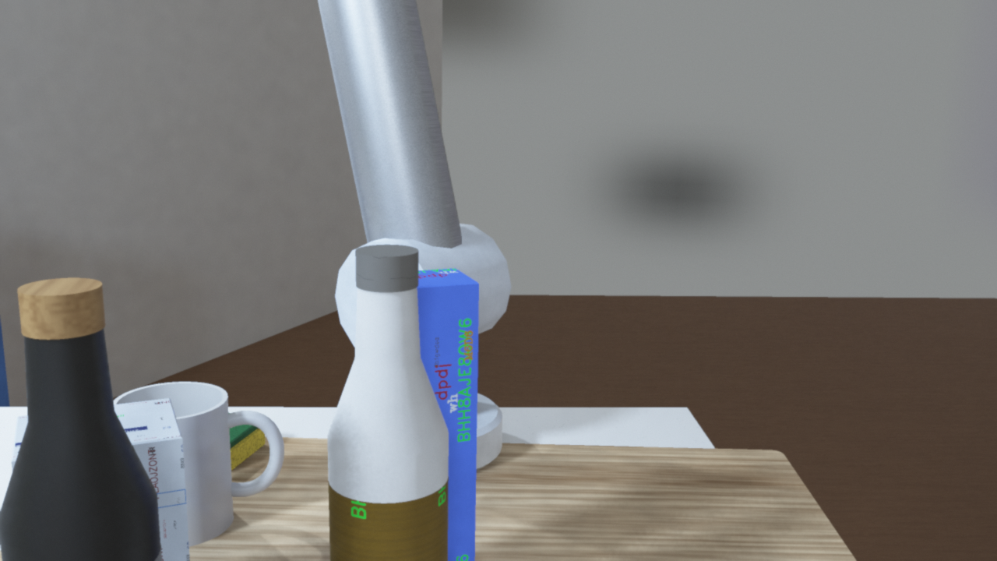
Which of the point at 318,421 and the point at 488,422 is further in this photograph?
the point at 318,421

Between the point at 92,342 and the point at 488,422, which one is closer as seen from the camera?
the point at 92,342

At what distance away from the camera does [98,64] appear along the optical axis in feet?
10.87

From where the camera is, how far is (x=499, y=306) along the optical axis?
0.77 metres

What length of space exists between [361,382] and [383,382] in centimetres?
1.2

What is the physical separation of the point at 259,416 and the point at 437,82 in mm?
5055

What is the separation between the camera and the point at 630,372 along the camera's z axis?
13.021ft

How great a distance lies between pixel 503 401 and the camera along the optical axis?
11.782ft

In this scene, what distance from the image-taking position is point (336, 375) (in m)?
3.85

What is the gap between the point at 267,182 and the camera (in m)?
4.23

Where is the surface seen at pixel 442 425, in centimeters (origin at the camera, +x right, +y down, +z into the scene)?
(-2.8, 7.1, 46.0)

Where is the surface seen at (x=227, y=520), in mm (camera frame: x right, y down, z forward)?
(-188, 166, 646)

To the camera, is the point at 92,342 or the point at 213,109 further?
the point at 213,109

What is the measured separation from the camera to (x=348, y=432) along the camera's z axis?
44.4cm

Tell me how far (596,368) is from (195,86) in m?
2.02

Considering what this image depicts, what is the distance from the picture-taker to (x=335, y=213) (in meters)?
4.74

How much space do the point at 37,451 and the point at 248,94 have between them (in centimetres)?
389.5
